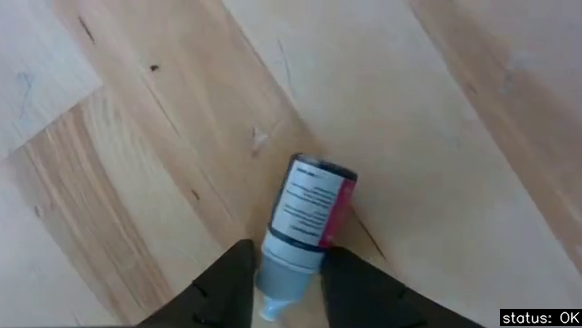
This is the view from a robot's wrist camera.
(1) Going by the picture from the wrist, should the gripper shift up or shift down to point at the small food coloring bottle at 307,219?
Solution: up
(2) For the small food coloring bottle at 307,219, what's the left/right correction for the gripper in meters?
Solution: 0.003 right
